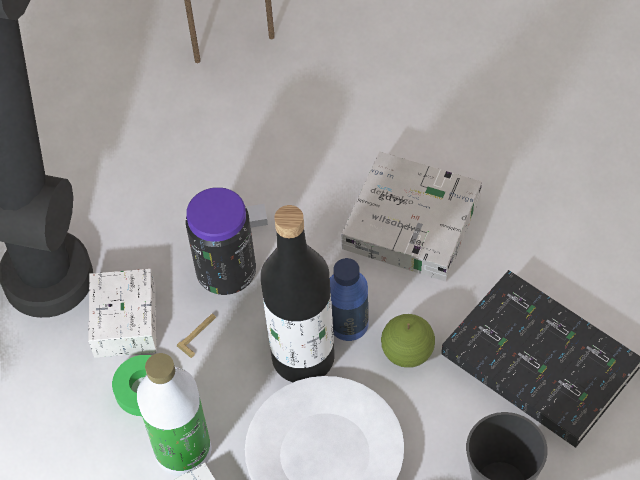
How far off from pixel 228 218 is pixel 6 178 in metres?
0.260

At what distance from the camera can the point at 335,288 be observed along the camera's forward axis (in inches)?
66.15

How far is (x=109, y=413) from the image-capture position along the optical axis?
1.719 metres

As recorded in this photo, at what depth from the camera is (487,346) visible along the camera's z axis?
5.643 ft

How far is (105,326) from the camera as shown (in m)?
1.734

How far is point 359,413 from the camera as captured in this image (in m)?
1.696

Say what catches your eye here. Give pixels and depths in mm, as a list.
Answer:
- bottle (173, 416): 1548 mm
- hex key (193, 335): 1764 mm

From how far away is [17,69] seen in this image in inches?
59.69

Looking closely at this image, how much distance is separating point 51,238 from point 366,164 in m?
0.447

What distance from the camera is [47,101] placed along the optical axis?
6.490ft

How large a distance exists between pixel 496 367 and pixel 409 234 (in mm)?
205

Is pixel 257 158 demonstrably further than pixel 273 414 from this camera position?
Yes

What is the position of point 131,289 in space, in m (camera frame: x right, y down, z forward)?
(-0.228, 0.060, 1.761)

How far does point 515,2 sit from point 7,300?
813 mm

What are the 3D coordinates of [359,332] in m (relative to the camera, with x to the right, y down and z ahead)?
(0.047, 0.111, 1.749)

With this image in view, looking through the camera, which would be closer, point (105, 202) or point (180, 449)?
point (180, 449)

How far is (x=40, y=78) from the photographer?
2.000 m

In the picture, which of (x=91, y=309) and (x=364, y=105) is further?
(x=364, y=105)
